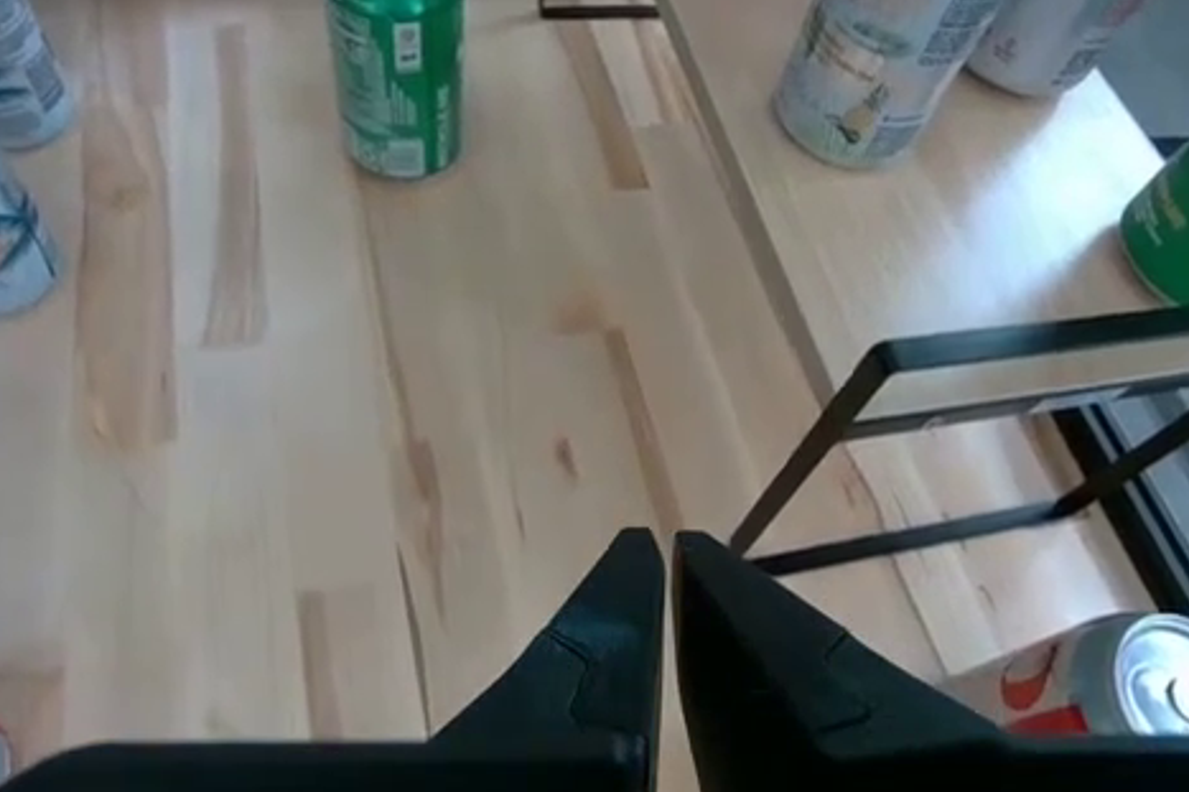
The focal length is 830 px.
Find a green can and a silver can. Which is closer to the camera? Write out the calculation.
Green can: pixel (395, 19), depth ≈ 36.8 cm
Silver can: pixel (894, 29), depth ≈ 25.6 cm
Comparison: 25.6 < 36.8
Closer: silver can
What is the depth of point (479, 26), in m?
0.536
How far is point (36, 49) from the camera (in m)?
0.402
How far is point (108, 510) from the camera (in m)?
0.350
